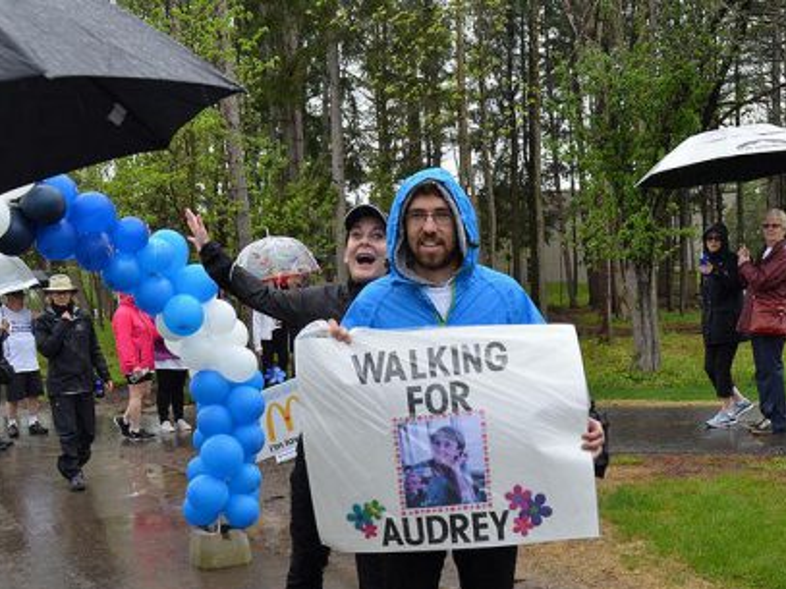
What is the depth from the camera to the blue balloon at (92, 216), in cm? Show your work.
Edges: (67, 216), (117, 216)
True span across the view ≈ 31.0 cm
Span in pixels = 117 - 67 = 50 px
Focal length ≈ 1040 px
Distance from the camera = focal length * true span / span in pixels = 1040 * 31.0 / 50 = 644.8 cm
